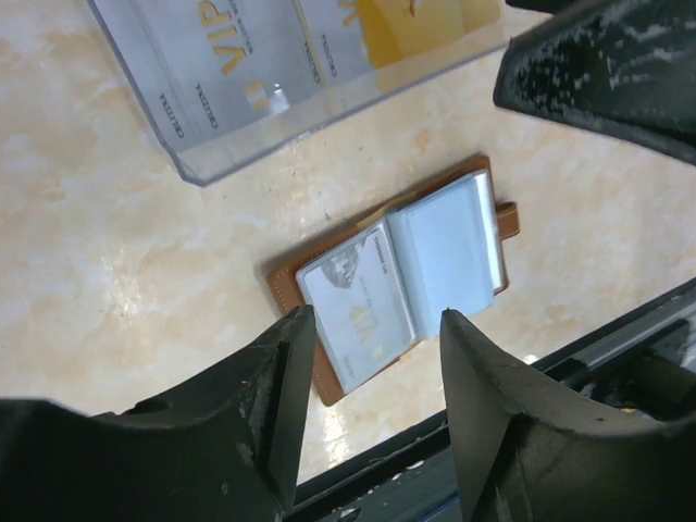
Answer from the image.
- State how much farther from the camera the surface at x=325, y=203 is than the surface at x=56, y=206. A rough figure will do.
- around 6 cm
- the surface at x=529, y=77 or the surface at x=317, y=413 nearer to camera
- the surface at x=529, y=77
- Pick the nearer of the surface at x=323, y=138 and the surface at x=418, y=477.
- the surface at x=323, y=138
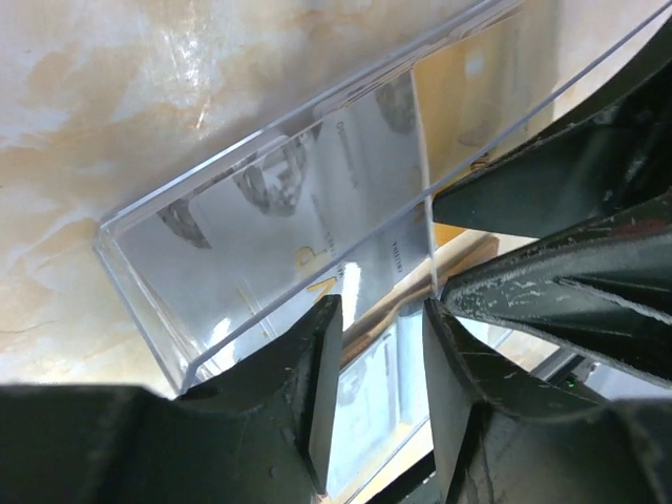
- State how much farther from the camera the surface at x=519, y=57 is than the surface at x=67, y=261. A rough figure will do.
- around 8 cm
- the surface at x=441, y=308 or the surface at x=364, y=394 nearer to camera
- the surface at x=441, y=308
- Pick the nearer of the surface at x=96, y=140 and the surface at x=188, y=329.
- the surface at x=96, y=140
